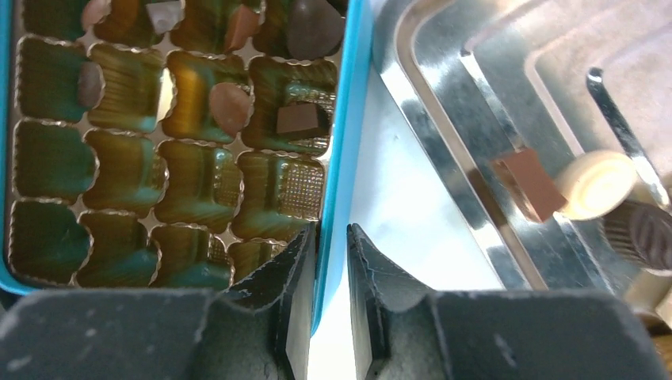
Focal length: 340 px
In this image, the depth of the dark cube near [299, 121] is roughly 17.5 cm.
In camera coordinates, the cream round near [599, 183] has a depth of 16.0 cm.
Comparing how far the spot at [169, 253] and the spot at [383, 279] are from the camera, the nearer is the spot at [383, 279].
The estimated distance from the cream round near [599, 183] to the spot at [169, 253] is 21.4 cm.
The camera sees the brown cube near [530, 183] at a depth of 16.3 cm.
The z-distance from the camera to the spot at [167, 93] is 17.6 cm.
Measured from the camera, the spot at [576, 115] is 17.2 cm away.
